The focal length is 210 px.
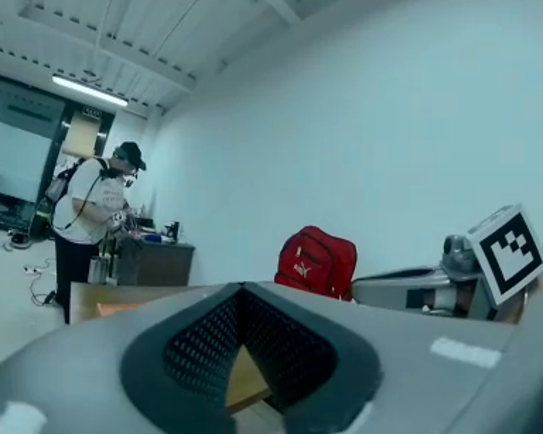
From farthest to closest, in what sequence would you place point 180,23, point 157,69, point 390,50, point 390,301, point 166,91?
1. point 166,91
2. point 157,69
3. point 180,23
4. point 390,50
5. point 390,301

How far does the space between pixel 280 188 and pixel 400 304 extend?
115.4 centimetres

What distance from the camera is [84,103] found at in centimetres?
252.2

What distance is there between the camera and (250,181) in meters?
1.482

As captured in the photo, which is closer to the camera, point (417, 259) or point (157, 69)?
point (417, 259)

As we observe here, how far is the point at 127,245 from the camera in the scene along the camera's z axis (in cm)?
176.0

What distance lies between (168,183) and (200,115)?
2.985 feet

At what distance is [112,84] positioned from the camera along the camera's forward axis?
243.1 centimetres

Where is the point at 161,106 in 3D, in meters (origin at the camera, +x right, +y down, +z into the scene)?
(-1.937, -1.967, 3.158)

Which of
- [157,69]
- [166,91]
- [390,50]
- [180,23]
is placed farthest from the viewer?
[166,91]

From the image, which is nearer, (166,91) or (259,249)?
(259,249)

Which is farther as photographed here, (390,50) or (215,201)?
(215,201)

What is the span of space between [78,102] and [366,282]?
4556mm

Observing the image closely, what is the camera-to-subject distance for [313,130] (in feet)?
3.970

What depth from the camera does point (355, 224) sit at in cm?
100.8

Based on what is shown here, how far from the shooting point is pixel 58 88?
207.5 cm

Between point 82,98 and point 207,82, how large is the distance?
246.9 centimetres

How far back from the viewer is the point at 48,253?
6.097ft

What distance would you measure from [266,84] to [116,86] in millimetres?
2908

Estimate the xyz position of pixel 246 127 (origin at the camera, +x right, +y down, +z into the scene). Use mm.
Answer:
(-186, -712, 1597)

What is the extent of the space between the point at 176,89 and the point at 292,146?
8.392ft

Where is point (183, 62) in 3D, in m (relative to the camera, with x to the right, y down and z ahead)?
(-1.072, -1.946, 2.103)

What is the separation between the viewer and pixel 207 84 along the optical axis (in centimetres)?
220.8
